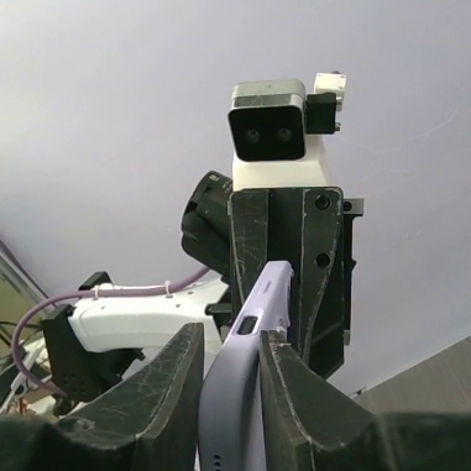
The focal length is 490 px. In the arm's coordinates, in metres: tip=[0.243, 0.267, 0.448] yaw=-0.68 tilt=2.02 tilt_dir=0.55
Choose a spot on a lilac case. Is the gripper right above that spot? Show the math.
Lilac case: at (230, 409)
Where the gripper would land: (237, 347)
Offset right in the picture ≈ -0.003 m
Offset up in the picture ≈ -0.030 m
Picture right, in the arm's axes = (cos(yaw), sin(yaw)) = (cos(-0.68), sin(-0.68)) = (0.778, -0.629)
Picture up, in the arm's axes = (-sin(yaw), cos(yaw)) = (0.629, 0.778)
Move = offset right · picture right + offset up · picture up = -0.003 · (0.778, -0.629) + (-0.030) · (0.629, 0.778) = (-0.021, -0.021) m
New position = tip + move = (0.243, 0.267) + (-0.021, -0.021) = (0.222, 0.246) m
Distance to move = √((-0.021)² + (-0.021)²) = 0.030 m
Lined up (within 0.02 m)? 0.030 ≥ 0.02, so no
